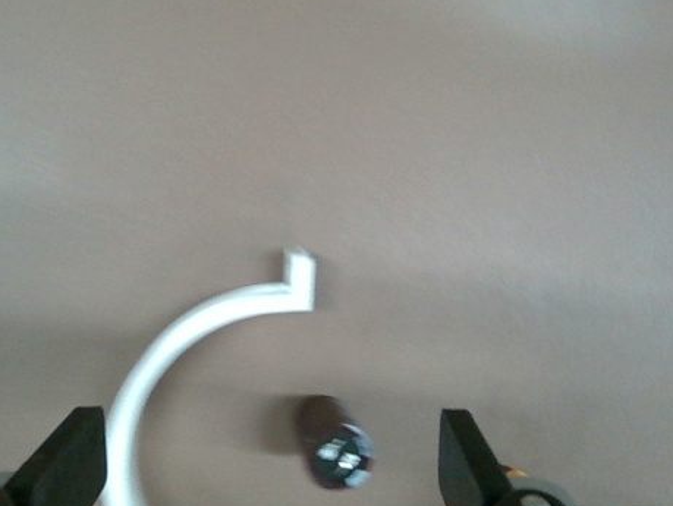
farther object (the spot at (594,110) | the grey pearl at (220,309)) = Not in this picture.
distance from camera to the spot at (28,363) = 257 millimeters.
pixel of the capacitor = (333,443)
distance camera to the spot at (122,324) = 265 millimeters.
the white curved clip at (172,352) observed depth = 256 millimeters.
